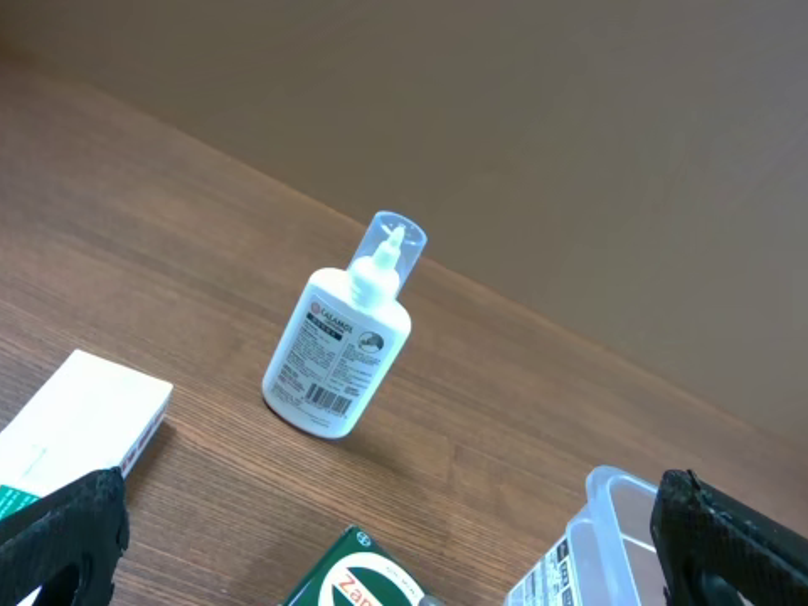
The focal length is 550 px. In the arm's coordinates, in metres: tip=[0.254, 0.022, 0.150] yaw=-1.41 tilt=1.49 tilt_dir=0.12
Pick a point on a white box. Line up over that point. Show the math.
White box: pixel (91, 418)
Going straight down, the gripper lands: below the image
Error right in the image ≈ -0.081 m
Error up in the image ≈ 0.118 m
Image right, in the arm's axes = (cos(yaw), sin(yaw)) = (cos(-1.41), sin(-1.41)) = (0.160, -0.987)
Image up, in the arm's axes = (-sin(yaw), cos(yaw)) = (0.987, 0.160)
Move = error right × image right + error up × image up = -0.081 × (0.160, -0.987) + 0.118 × (0.987, 0.160) = (0.104, 0.099) m
Target = tip + move = (0.254, 0.022) + (0.104, 0.099) = (0.358, 0.121) m
Distance to move = √(0.104² + 0.099²) = 0.144 m
Lined up to begin with (within 0.02 m)? 0.144 ≥ 0.02, so no
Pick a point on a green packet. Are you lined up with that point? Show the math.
Green packet: pixel (356, 578)
Going straight down, the gripper lands: below the image
Error right in the image ≈ 0.051 m
Error up in the image ≈ 0.078 m
Image right, in the arm's axes = (cos(yaw), sin(yaw)) = (cos(-1.41), sin(-1.41)) = (0.160, -0.987)
Image up, in the arm's axes = (-sin(yaw), cos(yaw)) = (0.987, 0.160)
Move = error right × image right + error up × image up = 0.051 × (0.160, -0.987) + 0.078 × (0.987, 0.160) = (0.085, -0.038) m
Target = tip + move = (0.254, 0.022) + (0.085, -0.038) = (0.339, -0.016) m
Distance to move = √(0.085² + (-0.038)²) = 0.093 m
Lined up (within 0.02 m)? 0.093 ≥ 0.02, so no
